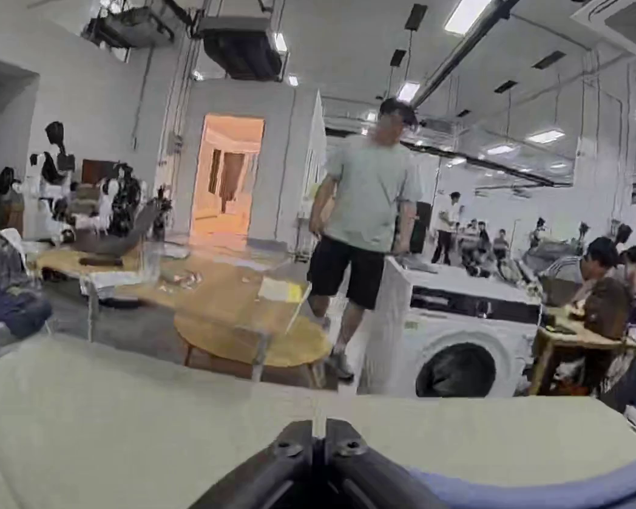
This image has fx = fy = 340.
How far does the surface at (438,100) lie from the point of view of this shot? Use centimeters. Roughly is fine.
765 cm.
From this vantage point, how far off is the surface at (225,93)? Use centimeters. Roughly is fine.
566 cm.
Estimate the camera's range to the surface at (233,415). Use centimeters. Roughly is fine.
72 cm.
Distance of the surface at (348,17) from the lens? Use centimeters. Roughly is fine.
618 cm.
